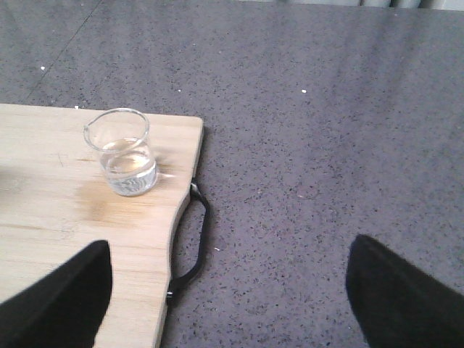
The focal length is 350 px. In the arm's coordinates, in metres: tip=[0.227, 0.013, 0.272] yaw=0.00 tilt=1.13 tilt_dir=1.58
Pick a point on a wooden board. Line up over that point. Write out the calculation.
Wooden board: pixel (59, 204)
Where the gripper would land: below the picture
Error right in the picture ≈ -0.150 m
Error up in the picture ≈ 0.131 m
Picture right, in the arm's axes = (cos(yaw), sin(yaw)) = (cos(0.00), sin(0.00)) = (1.000, 0.000)
Picture up, in the arm's axes = (-sin(yaw), cos(yaw)) = (0.000, 1.000)
Move = error right · picture right + error up · picture up = -0.150 · (1.000, 0.000) + 0.131 · (0.000, 1.000) = (-0.150, 0.131) m
Goal = tip + move = (0.227, 0.013) + (-0.150, 0.131) = (0.077, 0.144) m
Length of the move = √((-0.150)² + 0.131²) = 0.199 m
Lined up already (within 0.02 m)? 0.199 ≥ 0.02, so no
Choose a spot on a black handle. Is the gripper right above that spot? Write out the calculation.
Black handle: pixel (177, 283)
Where the gripper would land: below the picture
Error right in the picture ≈ -0.046 m
Error up in the picture ≈ 0.063 m
Picture right, in the arm's axes = (cos(yaw), sin(yaw)) = (cos(0.00), sin(0.00)) = (1.000, 0.000)
Picture up, in the arm's axes = (-sin(yaw), cos(yaw)) = (0.000, 1.000)
Move = error right · picture right + error up · picture up = -0.046 · (1.000, 0.000) + 0.063 · (0.000, 1.000) = (-0.046, 0.063) m
Goal = tip + move = (0.227, 0.013) + (-0.046, 0.063) = (0.181, 0.076) m
Length of the move = √((-0.046)² + 0.063²) = 0.078 m
Lined up (within 0.02 m)? 0.078 ≥ 0.02, so no
